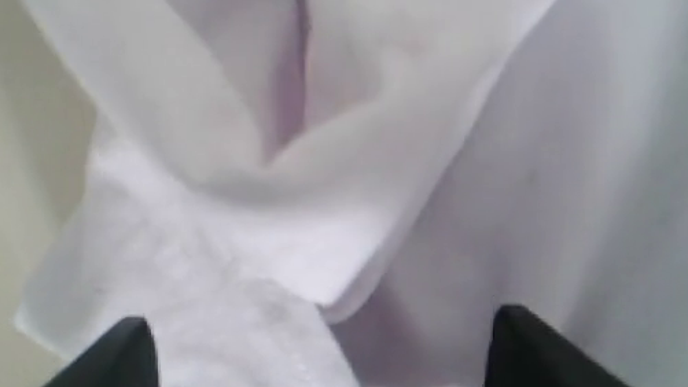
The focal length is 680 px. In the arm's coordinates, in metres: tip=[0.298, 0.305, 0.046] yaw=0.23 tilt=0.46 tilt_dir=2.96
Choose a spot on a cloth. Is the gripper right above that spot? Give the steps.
Cloth: at (396, 115)
Where the gripper would land: (383, 291)
Gap right in the image ≈ 0.006 m
Gap up in the image ≈ 0.042 m
Image right, in the arm's axes = (cos(yaw), sin(yaw)) = (cos(0.23), sin(0.23)) = (0.974, 0.228)
Image up, in the arm's axes = (-sin(yaw), cos(yaw)) = (-0.228, 0.974)
Move = gap right × image right + gap up × image up = 0.006 × (0.974, 0.228) + 0.042 × (-0.228, 0.974) = (-0.004, 0.042) m
New position = tip + move = (0.298, 0.305) + (-0.004, 0.042) = (0.294, 0.347) m
Length of the move = √((-0.004)² + 0.042²) = 0.042 m
Lined up (within 0.02 m)? 0.042 ≥ 0.02, so no
